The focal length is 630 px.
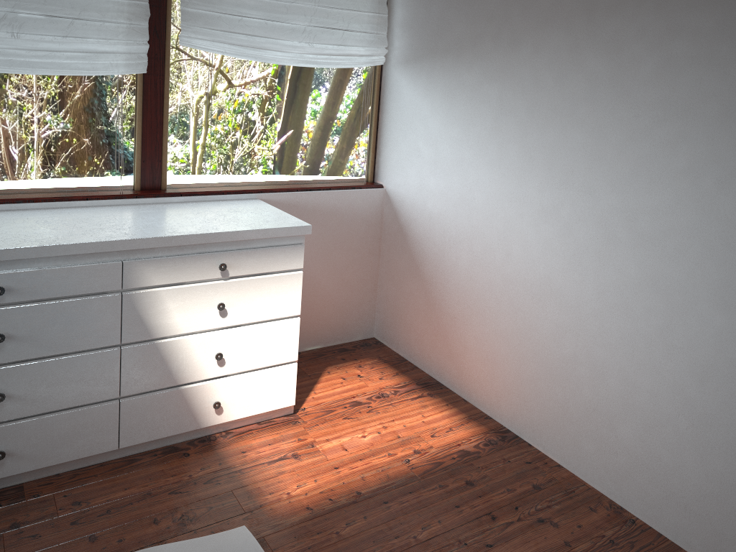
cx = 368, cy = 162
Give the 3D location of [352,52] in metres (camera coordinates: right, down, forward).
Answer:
(-0.08, -0.60, 3.39)

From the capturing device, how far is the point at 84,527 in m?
2.06

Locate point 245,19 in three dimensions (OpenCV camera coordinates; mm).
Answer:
(-599, -700, 3066)

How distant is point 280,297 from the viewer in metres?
2.68

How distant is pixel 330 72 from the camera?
3.47 m

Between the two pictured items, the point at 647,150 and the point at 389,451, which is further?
the point at 389,451

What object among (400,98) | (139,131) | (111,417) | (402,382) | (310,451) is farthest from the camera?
(400,98)

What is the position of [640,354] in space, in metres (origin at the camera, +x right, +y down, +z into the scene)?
(0.99, 0.70, 2.28)

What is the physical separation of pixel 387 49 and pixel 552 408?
205 cm

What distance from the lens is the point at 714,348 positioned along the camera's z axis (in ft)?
6.77

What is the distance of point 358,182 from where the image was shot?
365 cm

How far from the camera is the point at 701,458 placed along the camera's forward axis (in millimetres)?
2102

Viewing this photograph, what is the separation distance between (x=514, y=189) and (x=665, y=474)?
3.95ft

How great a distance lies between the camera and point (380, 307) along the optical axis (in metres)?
3.69

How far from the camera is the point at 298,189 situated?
11.0 ft

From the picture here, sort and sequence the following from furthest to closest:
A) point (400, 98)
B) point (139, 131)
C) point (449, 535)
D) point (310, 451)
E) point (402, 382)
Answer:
point (400, 98) → point (402, 382) → point (139, 131) → point (310, 451) → point (449, 535)

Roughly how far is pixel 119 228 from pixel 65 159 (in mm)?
595

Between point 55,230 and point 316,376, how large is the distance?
1510 mm

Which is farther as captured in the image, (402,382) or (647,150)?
(402,382)

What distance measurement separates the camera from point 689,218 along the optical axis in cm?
213

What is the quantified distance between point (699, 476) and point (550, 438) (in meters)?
0.64

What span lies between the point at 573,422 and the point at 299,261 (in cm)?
130

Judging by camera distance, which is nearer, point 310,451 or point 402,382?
point 310,451
